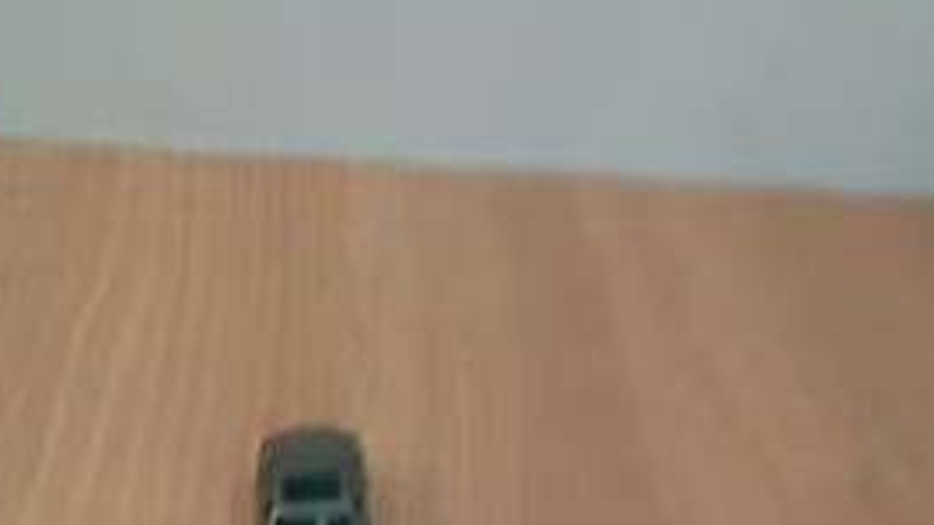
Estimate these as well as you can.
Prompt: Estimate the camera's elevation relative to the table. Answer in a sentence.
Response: The camera is at 23.6 centimeters.

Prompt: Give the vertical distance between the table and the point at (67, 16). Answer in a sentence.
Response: Its height is 4.6 centimeters.

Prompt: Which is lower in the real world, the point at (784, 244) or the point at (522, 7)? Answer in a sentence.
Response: The point at (784, 244) is lower.

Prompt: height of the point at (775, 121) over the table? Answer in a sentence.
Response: Its height is 2.6 centimeters.

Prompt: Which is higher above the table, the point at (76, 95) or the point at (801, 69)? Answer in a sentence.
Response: The point at (801, 69) is higher.

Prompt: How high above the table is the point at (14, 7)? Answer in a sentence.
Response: Its height is 4.7 centimeters.

